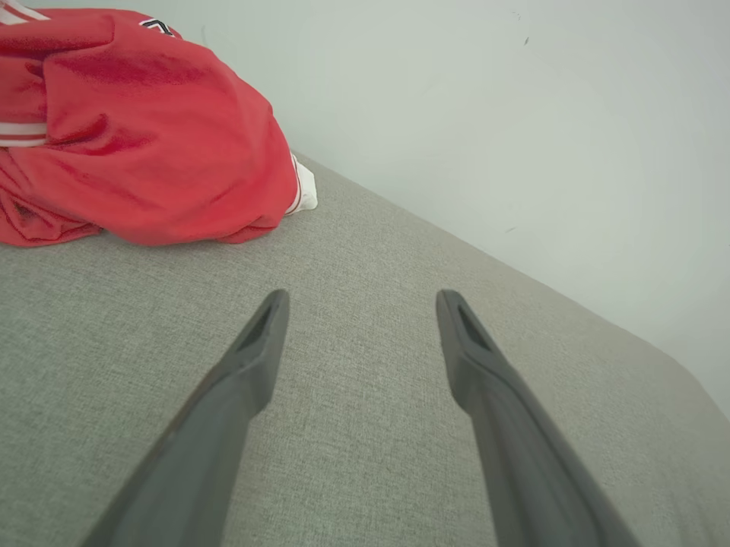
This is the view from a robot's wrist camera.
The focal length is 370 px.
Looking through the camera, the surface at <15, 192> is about 172 millimetres away.
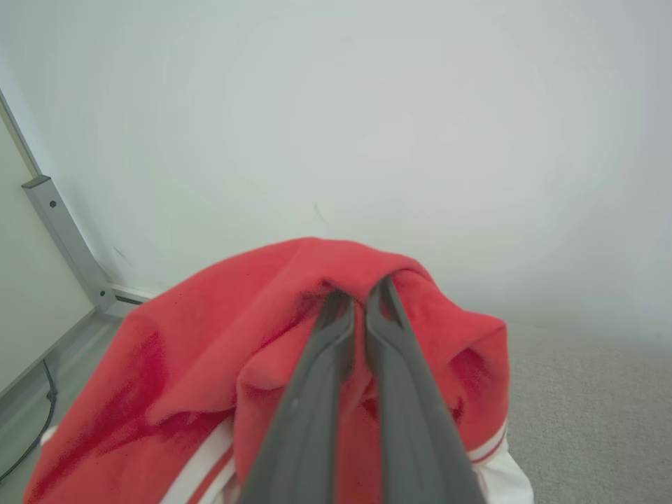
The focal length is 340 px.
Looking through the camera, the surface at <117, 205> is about 639 millimetres away.
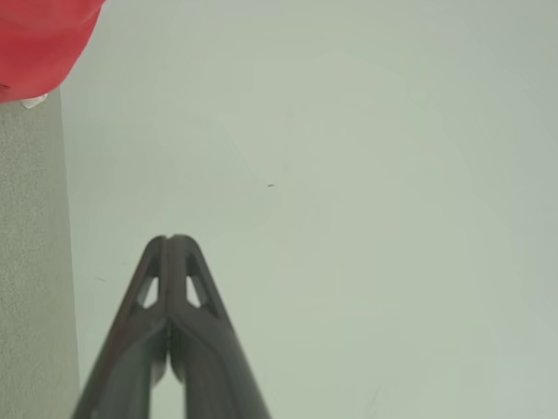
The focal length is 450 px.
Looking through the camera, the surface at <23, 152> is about 236 millimetres away.
